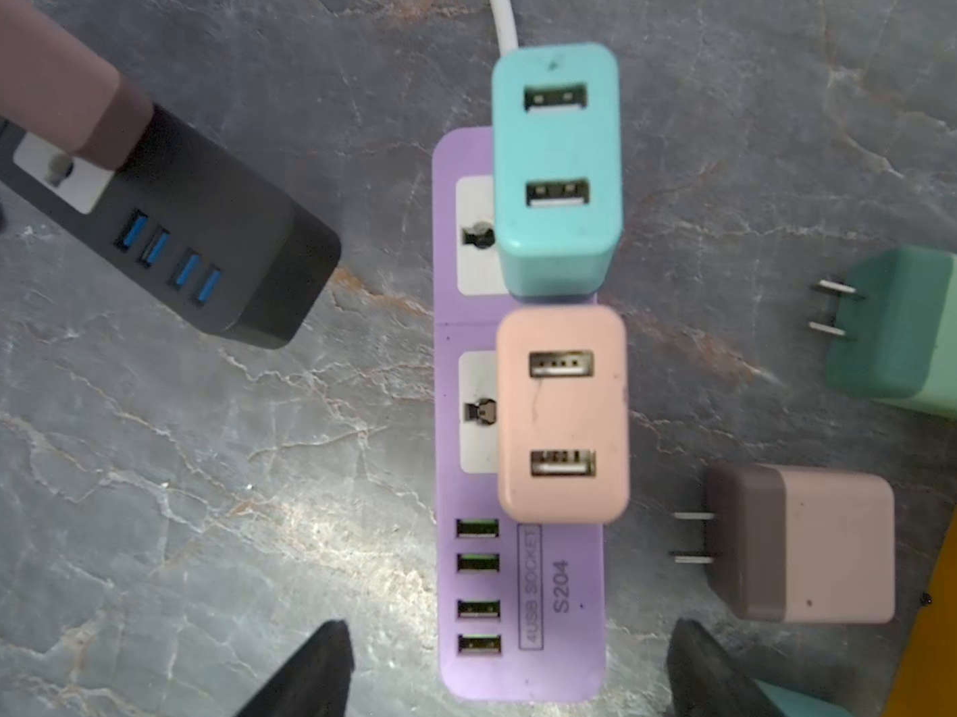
[request] What vertical jog, in the gripper frame, puts the fingertips in line with the teal two-port plug seen at (x=557, y=139)?
[reply] 8.8 centimeters up
[request] Suppose you drive the end effector forward by 2 centimeters. Would you still come up short of the teal two-port plug seen at (x=557, y=139)?
[reply] yes
[request] Say whether the teal two-port plug seen at (x=557, y=139) is left of the gripper.
[reply] no
